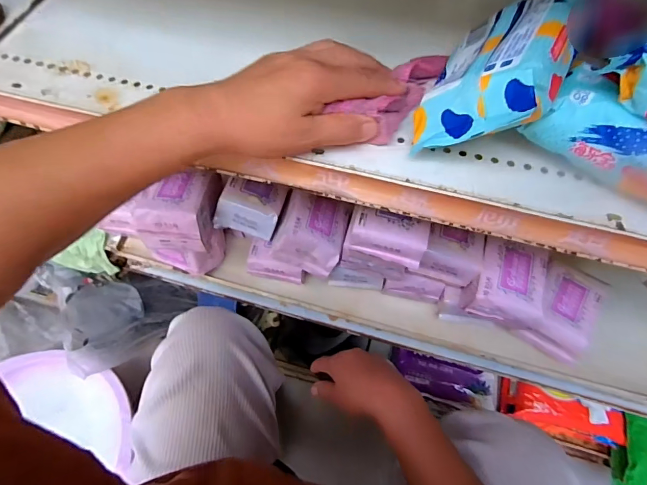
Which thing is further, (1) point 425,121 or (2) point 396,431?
(2) point 396,431

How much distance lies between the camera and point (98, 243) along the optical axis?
62.7 centimetres

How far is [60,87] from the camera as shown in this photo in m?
0.360

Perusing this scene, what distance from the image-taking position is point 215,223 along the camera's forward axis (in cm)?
51.3

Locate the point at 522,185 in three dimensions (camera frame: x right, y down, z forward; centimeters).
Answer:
(15.5, -4.4, 29.9)

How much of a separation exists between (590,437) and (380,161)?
74.5 centimetres

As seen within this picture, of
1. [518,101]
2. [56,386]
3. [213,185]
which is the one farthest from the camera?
[56,386]

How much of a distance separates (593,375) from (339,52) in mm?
495

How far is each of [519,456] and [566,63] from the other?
1.202ft

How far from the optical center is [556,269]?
50.0 centimetres

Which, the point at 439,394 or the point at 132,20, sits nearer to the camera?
the point at 132,20

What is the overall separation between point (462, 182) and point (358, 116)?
0.304 ft

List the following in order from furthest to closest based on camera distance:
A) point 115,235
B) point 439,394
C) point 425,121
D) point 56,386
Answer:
point 56,386 > point 439,394 > point 115,235 > point 425,121

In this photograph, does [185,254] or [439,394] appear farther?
[439,394]

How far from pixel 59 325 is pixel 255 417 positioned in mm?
513

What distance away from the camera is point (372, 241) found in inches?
15.66

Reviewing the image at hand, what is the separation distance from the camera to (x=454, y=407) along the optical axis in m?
0.725

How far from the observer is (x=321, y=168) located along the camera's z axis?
311 mm

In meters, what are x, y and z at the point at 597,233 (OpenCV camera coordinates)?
(0.203, -0.007, 0.282)

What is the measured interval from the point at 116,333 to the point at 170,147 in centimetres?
60.7

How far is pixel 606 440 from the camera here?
70.8 cm

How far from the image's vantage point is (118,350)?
0.759 meters

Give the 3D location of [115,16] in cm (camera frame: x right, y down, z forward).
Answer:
(-21.2, -23.2, 41.5)
